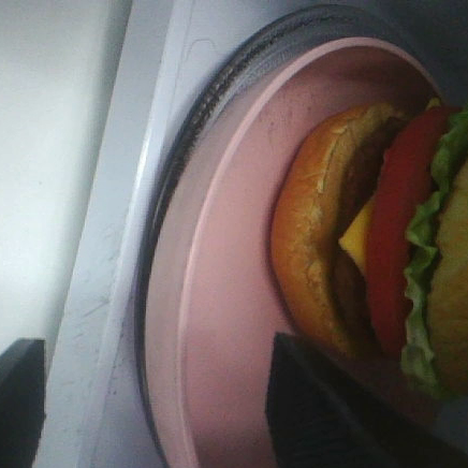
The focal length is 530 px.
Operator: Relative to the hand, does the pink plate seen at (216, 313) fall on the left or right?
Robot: right
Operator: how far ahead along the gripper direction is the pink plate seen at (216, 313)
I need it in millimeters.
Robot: 75 mm
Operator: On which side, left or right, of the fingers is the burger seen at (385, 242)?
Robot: right
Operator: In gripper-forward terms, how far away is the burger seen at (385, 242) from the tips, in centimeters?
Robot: 5.6 cm
